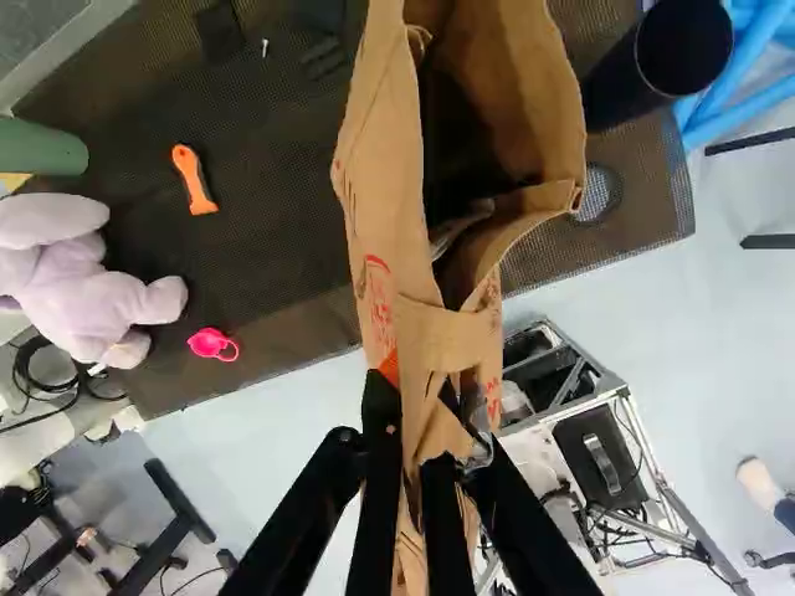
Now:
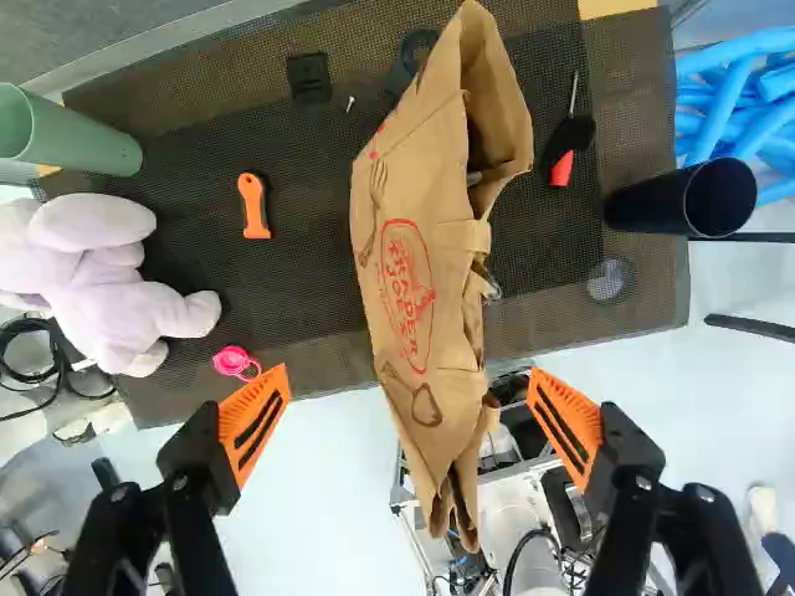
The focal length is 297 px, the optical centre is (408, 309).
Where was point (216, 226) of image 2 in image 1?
[166, 208]
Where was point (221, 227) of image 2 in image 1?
[170, 208]
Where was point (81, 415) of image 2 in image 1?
[107, 417]
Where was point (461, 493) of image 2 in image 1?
moved
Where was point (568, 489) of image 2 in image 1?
[587, 441]
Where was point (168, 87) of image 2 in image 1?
[94, 76]
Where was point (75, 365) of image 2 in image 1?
[90, 371]
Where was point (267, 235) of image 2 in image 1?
[214, 208]
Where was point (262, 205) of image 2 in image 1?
[202, 177]
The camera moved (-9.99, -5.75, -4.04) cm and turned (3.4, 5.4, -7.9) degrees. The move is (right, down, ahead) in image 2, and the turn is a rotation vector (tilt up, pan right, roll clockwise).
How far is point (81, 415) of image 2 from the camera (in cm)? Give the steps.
Same point in image 1: (107, 417)
Lens distortion: too large to triangulate
Estimated depth ≈ 72.7 cm
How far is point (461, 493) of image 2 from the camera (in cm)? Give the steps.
Same point in image 1: it moved, so can't triangulate
Estimated depth ≈ 24.5 cm
